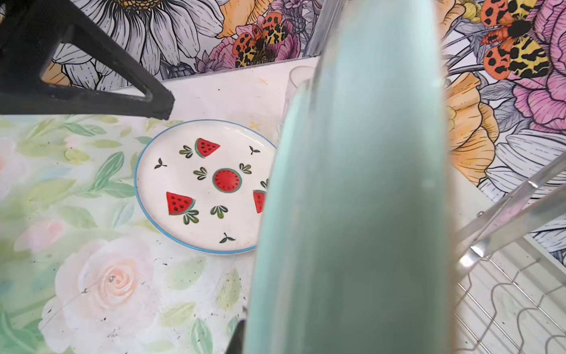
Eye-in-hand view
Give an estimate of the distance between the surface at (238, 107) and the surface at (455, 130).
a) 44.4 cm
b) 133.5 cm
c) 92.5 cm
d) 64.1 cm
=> a)
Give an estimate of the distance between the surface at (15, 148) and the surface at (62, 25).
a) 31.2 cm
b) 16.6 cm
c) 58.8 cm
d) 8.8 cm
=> a)
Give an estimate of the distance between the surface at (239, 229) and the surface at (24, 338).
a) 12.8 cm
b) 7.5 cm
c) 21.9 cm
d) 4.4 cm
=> c)
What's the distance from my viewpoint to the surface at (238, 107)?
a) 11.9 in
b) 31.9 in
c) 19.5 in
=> c)
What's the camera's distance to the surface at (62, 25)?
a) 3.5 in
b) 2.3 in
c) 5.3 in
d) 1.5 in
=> c)
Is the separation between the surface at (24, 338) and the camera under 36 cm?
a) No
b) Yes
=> b)
